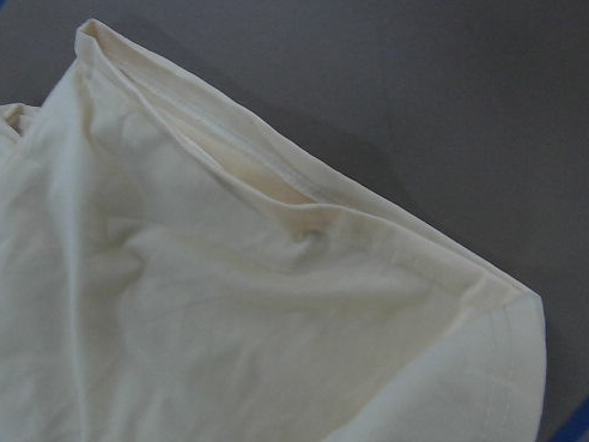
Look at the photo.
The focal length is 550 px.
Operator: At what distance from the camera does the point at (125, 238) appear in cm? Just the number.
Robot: 30.2
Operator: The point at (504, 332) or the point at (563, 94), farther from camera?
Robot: point at (563, 94)
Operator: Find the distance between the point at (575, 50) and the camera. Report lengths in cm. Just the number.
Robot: 27.6
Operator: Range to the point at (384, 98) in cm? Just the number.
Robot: 29.2
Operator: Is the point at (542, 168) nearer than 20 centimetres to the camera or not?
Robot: No.
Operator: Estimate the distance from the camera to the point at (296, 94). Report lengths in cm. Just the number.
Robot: 30.0
